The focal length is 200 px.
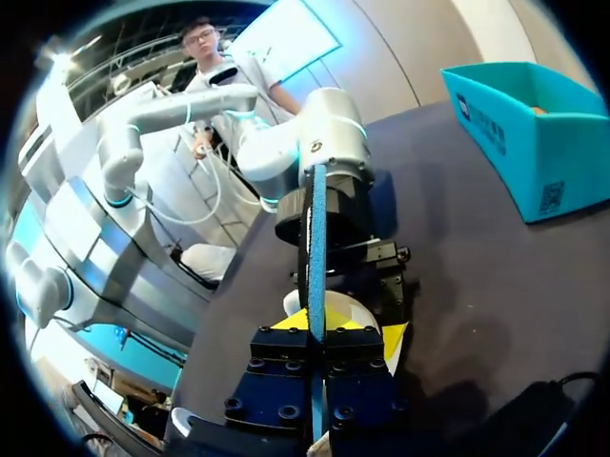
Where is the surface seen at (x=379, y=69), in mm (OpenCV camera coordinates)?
(494, -1323, 1156)

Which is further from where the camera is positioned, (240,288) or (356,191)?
(240,288)

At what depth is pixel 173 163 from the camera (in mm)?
1657

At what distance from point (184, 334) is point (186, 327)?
46 millimetres

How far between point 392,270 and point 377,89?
1.752 metres

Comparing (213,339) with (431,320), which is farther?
(213,339)

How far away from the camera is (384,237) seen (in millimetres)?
284

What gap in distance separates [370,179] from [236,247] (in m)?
2.411

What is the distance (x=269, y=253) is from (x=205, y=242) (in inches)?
81.20

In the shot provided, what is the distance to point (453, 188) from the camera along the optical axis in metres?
0.257

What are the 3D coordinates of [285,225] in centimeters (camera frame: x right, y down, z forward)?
(-2.6, -0.7, 16.0)

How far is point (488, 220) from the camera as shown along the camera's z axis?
191mm

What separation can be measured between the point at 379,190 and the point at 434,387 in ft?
1.080

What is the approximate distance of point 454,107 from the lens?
12.78 inches

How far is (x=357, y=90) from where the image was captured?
1386 mm

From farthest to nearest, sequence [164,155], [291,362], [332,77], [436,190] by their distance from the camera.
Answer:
[164,155] > [332,77] > [436,190] > [291,362]

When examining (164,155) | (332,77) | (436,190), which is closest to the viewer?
(436,190)

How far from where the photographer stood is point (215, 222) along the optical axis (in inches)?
83.72

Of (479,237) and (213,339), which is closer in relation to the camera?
(479,237)

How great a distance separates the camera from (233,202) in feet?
7.071

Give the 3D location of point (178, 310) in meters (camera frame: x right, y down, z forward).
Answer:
(-0.518, 0.284, 0.573)

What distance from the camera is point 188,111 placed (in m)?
0.365

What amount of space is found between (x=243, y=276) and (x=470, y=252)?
0.440 metres
